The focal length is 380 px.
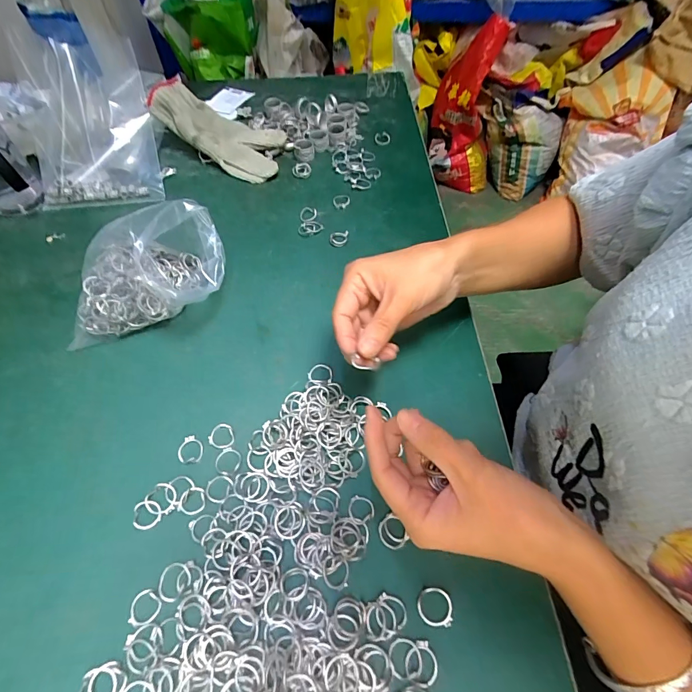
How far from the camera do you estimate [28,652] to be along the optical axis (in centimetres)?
24.2

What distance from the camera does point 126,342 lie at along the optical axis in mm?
365

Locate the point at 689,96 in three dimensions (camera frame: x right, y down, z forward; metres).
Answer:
(1.114, -0.809, 1.235)

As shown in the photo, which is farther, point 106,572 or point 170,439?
point 170,439

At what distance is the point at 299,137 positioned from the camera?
1.821ft

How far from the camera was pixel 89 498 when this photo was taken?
291mm

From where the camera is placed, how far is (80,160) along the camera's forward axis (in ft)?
1.664

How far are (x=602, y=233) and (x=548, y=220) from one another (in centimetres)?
5.1

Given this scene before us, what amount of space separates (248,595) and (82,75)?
60.4 cm

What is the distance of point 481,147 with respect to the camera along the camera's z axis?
1.589m

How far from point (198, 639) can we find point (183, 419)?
0.512 ft

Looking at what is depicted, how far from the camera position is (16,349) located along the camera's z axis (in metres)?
0.367

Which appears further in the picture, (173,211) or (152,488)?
(173,211)

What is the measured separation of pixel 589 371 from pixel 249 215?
397mm

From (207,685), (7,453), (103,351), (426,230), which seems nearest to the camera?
(207,685)

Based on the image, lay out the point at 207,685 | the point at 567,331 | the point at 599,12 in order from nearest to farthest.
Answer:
the point at 207,685, the point at 567,331, the point at 599,12

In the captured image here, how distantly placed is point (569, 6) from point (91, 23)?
163.2 centimetres

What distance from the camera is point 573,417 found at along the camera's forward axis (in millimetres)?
260

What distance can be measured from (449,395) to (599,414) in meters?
0.124

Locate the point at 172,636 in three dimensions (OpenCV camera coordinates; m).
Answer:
(-0.111, 0.186, 0.243)

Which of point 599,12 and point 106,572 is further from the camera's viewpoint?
point 599,12

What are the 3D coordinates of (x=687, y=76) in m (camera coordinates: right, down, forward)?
(1.084, -0.857, 1.209)

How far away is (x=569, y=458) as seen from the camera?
0.271m
